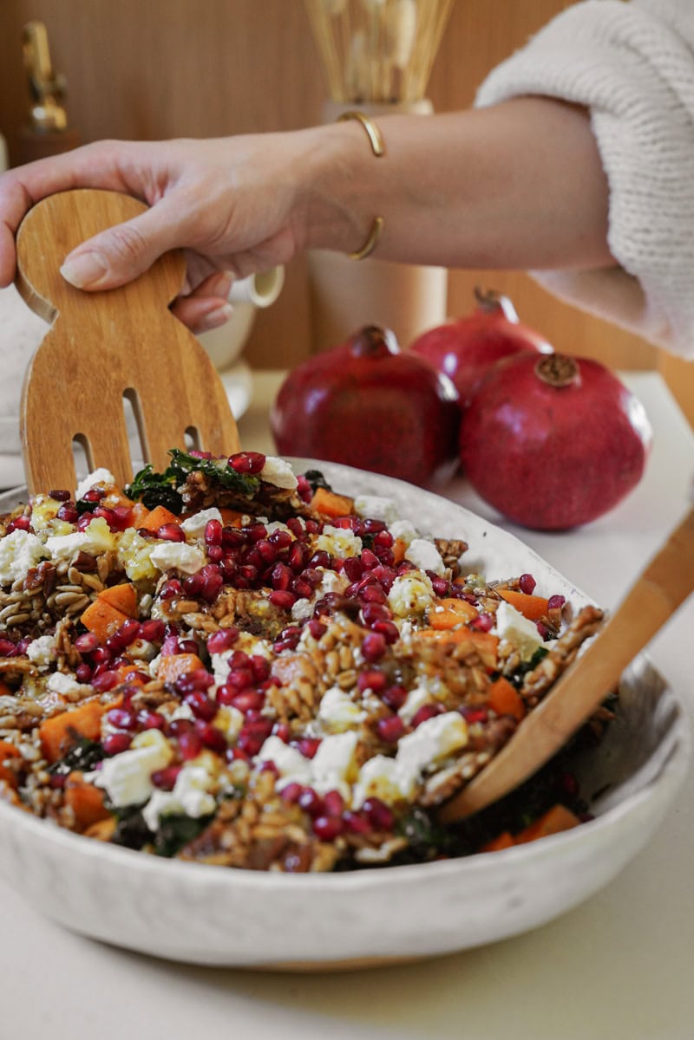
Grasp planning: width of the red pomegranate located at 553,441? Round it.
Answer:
0.09 m.
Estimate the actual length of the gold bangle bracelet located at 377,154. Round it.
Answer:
0.07 m.
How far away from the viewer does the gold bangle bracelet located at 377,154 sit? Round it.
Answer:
0.74 m.
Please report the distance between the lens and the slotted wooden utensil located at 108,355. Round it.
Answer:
0.67 m.
